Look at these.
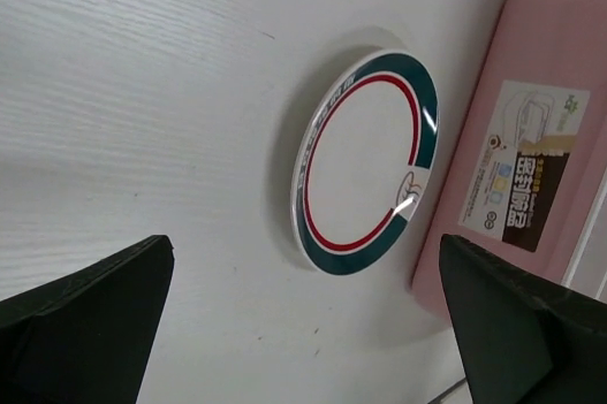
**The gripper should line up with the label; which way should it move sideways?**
right

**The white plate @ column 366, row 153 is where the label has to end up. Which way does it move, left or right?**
left

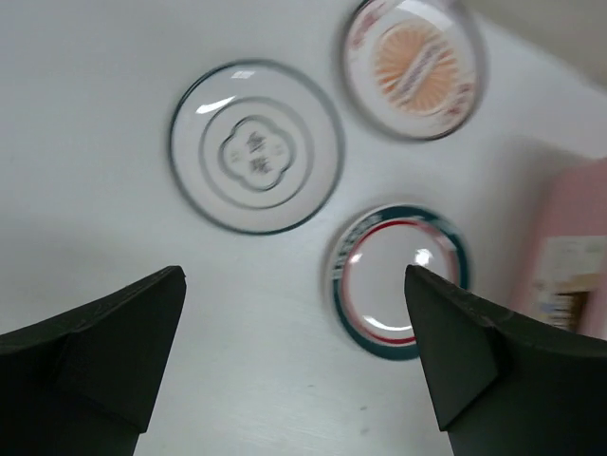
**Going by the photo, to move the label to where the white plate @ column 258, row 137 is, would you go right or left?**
left

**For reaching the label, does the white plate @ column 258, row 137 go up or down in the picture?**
down

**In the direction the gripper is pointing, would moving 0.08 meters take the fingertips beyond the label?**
nope

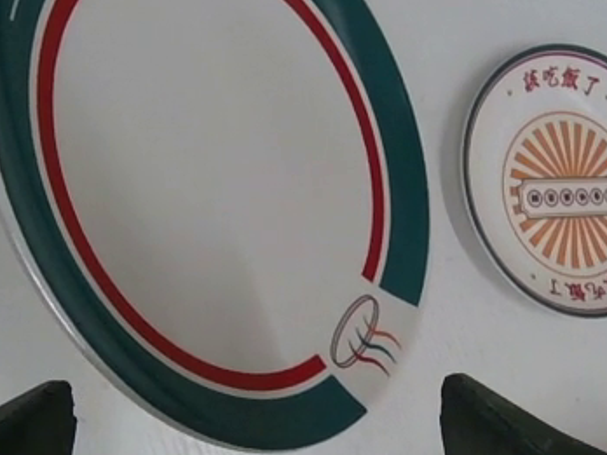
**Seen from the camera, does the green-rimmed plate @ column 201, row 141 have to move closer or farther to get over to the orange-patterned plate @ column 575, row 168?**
farther

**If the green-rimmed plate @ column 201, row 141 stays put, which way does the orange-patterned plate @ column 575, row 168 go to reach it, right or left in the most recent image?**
left

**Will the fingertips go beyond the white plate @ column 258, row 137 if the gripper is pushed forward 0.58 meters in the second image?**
yep

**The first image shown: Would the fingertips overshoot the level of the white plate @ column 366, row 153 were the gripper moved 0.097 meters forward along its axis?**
nope

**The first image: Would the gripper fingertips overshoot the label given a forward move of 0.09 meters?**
nope

